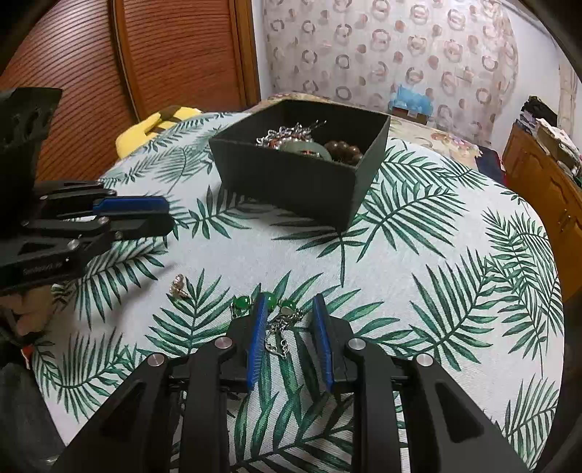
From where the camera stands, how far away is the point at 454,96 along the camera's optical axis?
116.3 cm

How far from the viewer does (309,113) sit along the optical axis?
0.227 meters

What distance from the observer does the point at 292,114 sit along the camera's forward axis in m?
0.236

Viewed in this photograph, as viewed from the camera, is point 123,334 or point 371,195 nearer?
point 123,334

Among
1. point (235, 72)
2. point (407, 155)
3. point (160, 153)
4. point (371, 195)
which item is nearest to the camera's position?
point (371, 195)

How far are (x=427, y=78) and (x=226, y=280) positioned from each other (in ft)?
6.939

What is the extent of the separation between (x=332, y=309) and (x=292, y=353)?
1.41 inches

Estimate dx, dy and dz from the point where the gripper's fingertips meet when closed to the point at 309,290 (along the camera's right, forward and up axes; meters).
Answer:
(0.011, 0.009, 0.008)

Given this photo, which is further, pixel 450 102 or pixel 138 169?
pixel 450 102

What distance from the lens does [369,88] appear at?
1536 mm

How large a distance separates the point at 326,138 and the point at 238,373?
0.247m

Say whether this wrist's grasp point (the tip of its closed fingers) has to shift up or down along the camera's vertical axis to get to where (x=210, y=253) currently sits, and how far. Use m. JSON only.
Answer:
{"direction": "up", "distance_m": 0.031}

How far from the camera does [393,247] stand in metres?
0.154

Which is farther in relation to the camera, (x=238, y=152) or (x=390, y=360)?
(x=238, y=152)

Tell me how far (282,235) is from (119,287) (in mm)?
145

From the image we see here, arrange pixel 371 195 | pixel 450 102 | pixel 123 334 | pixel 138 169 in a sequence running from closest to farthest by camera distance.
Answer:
pixel 123 334
pixel 371 195
pixel 138 169
pixel 450 102

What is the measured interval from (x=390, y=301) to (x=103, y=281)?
23.4 centimetres

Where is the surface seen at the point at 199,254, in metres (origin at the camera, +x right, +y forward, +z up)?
(-0.069, 0.162, -0.007)

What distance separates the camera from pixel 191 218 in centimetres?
18.9

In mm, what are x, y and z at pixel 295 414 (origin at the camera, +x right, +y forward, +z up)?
(3, 93, -88)

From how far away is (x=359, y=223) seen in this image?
0.170m

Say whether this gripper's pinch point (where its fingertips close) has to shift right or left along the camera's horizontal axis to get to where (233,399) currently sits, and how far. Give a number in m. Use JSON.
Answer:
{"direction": "left", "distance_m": 0.032}

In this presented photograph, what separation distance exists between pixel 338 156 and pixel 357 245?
8.8 cm

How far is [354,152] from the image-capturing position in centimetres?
17.2

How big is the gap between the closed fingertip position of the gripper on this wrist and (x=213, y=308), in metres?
0.050

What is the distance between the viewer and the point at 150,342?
0.119m

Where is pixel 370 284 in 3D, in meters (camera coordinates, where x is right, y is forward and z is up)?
(0.052, 0.137, -0.025)
